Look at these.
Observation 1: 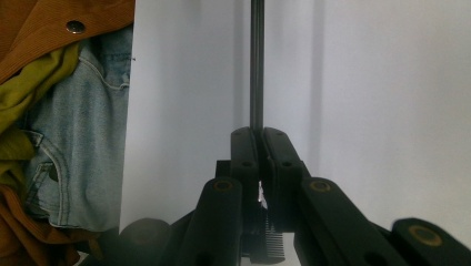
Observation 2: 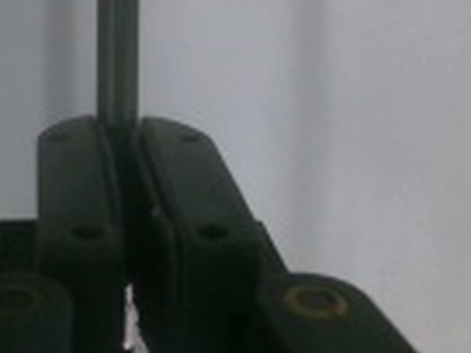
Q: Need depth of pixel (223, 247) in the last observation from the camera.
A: Around 7.6cm.
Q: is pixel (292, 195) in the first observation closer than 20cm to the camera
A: Yes.
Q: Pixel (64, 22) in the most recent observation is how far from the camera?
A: Maybe 15.9cm.
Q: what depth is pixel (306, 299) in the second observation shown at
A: 7.6cm.
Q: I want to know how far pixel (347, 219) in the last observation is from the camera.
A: Roughly 16.5cm from the viewpoint.
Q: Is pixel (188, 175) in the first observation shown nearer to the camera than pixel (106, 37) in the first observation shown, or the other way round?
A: Pixel (188, 175) in the first observation shown sits closer.
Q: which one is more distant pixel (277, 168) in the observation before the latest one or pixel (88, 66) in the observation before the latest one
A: Pixel (88, 66) in the observation before the latest one is further away.
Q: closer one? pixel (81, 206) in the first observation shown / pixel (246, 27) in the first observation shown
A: Pixel (246, 27) in the first observation shown, it seems.
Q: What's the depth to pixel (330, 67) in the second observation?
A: The camera is 16.4cm from pixel (330, 67) in the second observation.
